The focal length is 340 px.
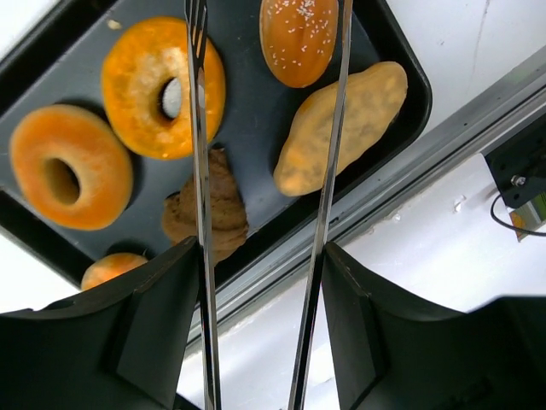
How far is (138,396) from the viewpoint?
8.4 centimetres

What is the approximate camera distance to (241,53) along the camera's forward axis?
0.260m

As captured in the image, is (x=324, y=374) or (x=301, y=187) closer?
(x=301, y=187)

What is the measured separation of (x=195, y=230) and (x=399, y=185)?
198mm

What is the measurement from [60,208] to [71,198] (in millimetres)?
11

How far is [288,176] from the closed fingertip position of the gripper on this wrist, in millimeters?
131

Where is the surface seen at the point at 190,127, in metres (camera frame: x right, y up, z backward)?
(-0.060, 0.059, -0.244)

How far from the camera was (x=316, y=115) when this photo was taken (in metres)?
0.250

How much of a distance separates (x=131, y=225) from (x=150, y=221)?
0.056ft

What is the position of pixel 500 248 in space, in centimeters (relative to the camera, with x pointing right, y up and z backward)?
(24.9, -4.4, -36.3)

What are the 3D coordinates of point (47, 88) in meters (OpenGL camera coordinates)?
(-0.170, 0.090, -0.250)

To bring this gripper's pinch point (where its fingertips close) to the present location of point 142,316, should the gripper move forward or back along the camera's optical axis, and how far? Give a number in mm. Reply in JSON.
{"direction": "back", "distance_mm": 66}

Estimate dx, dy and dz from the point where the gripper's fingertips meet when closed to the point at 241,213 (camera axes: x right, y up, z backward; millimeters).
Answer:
(-20, 12, -131)

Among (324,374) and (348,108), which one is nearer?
(348,108)

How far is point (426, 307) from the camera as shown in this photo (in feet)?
0.245

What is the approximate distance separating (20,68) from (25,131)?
44 mm

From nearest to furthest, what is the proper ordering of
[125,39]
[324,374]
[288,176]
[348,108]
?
[125,39] → [348,108] → [288,176] → [324,374]

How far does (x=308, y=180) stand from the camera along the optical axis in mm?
274

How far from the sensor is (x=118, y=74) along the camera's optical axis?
0.725ft

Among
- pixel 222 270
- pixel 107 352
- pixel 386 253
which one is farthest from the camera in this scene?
pixel 386 253

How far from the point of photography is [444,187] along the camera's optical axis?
32.3 centimetres

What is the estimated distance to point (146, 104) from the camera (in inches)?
9.30

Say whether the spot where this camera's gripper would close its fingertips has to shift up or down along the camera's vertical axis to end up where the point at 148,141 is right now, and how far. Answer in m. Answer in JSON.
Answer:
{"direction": "up", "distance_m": 0.065}

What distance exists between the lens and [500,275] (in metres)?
0.379

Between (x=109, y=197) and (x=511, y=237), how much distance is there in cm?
40.0

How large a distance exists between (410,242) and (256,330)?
0.187m

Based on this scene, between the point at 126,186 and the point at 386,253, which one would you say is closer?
the point at 126,186
